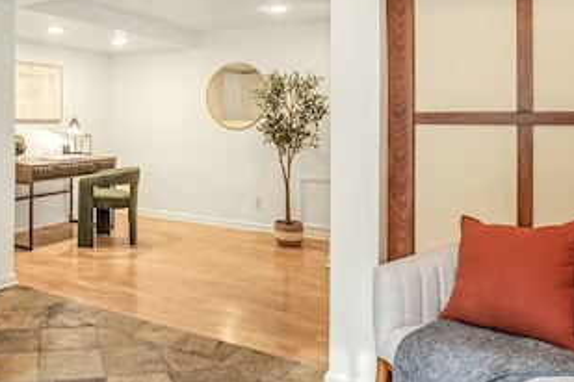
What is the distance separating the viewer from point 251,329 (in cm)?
339

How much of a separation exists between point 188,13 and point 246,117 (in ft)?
5.44

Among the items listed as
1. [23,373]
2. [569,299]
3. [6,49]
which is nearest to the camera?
[569,299]

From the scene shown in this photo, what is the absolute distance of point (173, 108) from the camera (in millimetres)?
6676

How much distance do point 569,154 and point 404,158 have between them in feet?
2.13

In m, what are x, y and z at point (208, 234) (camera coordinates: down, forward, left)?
(0.49, 5.99, 0.91)

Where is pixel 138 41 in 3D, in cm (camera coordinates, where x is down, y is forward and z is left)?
(-179, 596, 177)

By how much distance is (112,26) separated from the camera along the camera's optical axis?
15.8 ft

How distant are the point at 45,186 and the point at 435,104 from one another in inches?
191

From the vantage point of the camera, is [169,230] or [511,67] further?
[169,230]

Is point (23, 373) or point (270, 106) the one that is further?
point (270, 106)

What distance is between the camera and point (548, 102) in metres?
2.58

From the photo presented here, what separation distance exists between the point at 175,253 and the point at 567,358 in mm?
3699

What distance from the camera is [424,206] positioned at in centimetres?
279

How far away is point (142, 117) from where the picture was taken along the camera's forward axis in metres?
6.88

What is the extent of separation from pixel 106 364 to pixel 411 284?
1.58 m

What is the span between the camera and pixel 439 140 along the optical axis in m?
2.73

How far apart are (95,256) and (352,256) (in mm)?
2961

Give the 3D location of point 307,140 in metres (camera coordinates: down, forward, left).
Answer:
(-0.56, 5.78, -0.17)

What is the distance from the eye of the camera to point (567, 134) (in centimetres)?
258

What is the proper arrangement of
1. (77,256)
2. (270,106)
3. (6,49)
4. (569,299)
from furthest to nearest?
(270,106), (77,256), (6,49), (569,299)

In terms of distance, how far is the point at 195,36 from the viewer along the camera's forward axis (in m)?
6.27

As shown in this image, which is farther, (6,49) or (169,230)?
(169,230)
